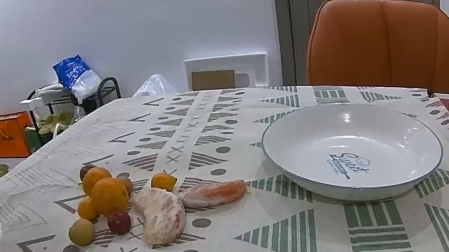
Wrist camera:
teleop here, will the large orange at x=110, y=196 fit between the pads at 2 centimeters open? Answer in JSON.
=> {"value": false}
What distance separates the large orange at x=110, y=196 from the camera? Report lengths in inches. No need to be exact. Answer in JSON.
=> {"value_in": 14}
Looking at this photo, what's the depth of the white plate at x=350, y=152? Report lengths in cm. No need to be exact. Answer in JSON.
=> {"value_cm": 39}
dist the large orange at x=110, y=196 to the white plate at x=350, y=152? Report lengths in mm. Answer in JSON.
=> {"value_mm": 281}
